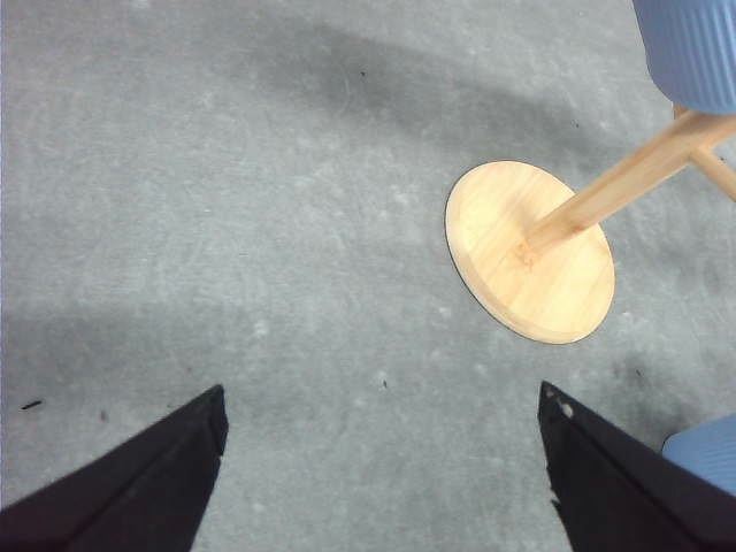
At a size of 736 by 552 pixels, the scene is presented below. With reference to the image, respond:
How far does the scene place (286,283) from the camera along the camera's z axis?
1.022ft

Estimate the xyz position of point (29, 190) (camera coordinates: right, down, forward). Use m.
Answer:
(-0.183, -0.044, 0.271)

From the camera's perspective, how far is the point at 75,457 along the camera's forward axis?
233mm

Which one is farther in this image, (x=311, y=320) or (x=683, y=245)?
(x=683, y=245)

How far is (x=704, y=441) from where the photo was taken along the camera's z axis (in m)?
0.358

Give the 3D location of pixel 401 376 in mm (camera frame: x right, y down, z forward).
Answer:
(12, 62, 318)

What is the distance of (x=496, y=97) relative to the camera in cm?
47.5

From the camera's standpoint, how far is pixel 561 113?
1.670 ft

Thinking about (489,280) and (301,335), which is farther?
(489,280)

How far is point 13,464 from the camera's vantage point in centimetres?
22.2

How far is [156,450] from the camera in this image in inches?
3.72

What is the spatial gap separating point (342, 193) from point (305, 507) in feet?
0.644

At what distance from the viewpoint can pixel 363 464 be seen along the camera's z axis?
0.287 meters

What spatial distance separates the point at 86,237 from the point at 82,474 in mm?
221

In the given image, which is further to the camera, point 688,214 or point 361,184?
point 688,214

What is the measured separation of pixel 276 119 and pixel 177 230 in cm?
11.2

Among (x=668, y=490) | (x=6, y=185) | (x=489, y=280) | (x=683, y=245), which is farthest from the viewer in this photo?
(x=683, y=245)

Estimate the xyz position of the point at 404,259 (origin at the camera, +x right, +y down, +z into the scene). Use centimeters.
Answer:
(1.5, -1.1, 35.6)

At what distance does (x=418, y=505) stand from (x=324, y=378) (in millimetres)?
86

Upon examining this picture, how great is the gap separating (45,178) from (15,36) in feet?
0.322

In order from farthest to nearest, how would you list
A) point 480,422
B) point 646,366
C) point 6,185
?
point 646,366
point 480,422
point 6,185

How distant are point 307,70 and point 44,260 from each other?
22.4cm

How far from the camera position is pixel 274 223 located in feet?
1.065
